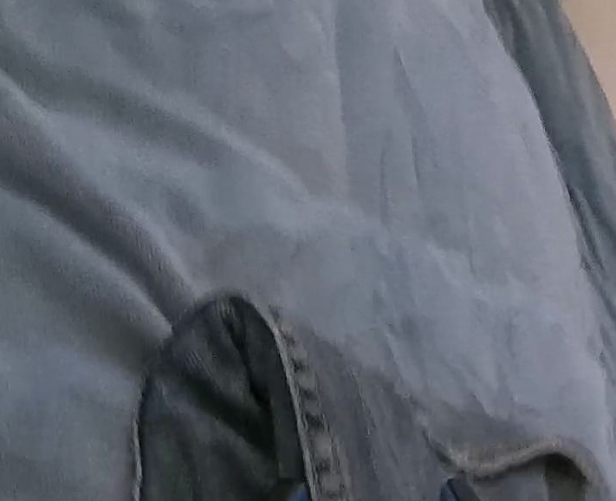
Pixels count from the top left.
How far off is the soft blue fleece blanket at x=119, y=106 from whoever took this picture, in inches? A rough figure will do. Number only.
9

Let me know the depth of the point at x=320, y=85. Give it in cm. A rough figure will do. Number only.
34

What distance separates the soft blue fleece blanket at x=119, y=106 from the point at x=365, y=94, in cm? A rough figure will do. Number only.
18

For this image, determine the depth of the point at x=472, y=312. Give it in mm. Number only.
351

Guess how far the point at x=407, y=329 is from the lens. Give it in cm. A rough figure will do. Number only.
31

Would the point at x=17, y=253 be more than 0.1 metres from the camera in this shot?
yes

